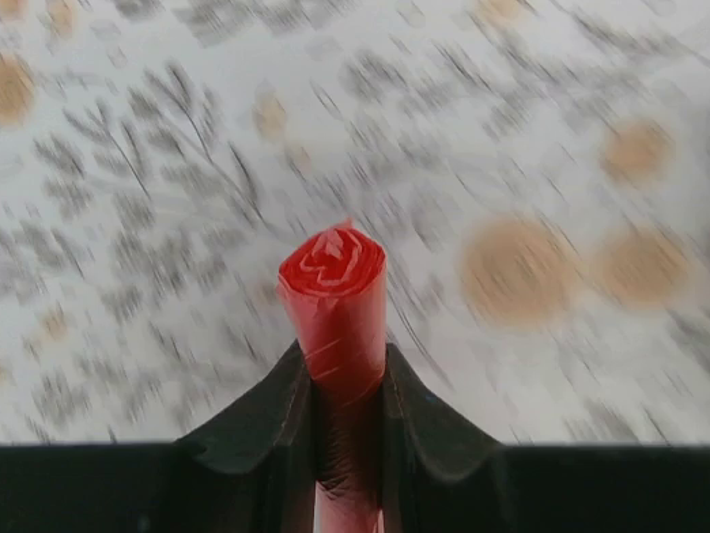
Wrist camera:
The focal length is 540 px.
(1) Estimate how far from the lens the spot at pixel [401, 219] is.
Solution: 195 mm
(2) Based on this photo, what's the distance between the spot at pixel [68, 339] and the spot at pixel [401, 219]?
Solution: 153 mm
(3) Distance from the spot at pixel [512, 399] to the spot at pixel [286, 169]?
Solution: 119 mm
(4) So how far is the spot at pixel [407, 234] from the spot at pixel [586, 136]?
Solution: 69 mm
